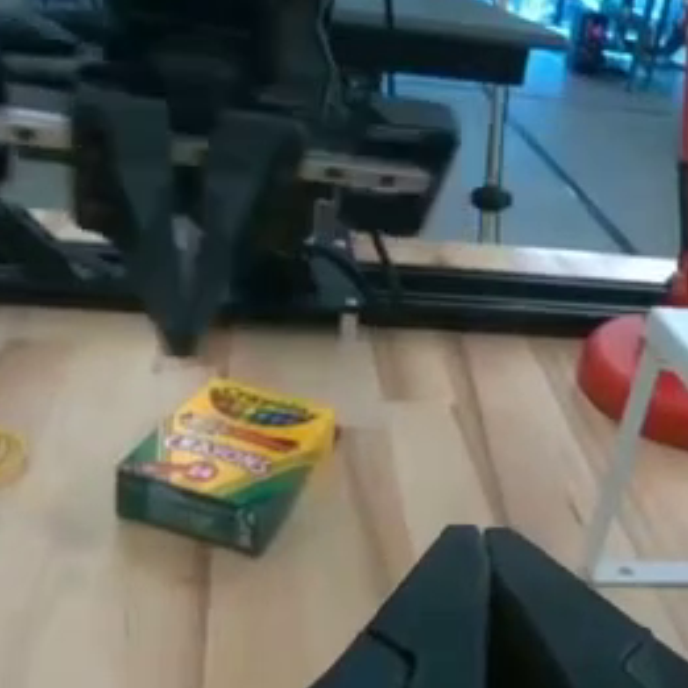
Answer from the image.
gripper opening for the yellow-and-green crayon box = 7.9 centimeters
